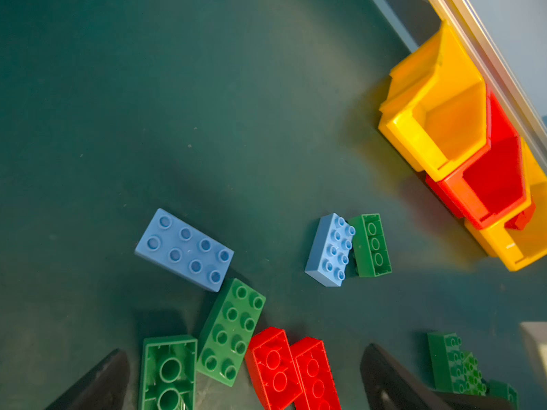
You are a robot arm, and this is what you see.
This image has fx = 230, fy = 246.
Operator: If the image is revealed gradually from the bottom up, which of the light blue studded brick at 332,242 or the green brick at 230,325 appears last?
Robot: The light blue studded brick.
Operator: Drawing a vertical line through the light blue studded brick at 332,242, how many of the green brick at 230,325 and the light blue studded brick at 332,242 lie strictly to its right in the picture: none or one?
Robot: None.
